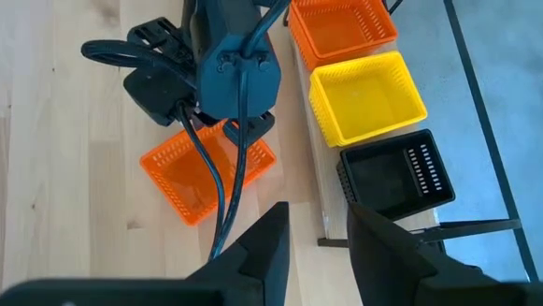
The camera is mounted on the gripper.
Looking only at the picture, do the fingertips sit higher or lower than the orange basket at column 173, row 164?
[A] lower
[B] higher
[A]
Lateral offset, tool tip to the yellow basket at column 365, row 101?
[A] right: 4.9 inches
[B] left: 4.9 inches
[A]
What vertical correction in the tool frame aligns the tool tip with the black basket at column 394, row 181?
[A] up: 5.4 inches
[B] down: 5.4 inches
[B]
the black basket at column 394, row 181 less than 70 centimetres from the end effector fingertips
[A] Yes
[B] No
[A]
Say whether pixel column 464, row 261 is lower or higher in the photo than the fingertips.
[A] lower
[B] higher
[A]
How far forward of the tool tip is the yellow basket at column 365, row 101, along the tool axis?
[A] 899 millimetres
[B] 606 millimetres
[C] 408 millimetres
[C]
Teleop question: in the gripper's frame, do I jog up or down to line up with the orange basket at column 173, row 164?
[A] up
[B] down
[B]
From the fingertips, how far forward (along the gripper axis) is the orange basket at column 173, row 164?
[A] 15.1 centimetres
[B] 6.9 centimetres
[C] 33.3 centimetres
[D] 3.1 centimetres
[C]
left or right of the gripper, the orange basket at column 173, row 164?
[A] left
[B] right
[A]
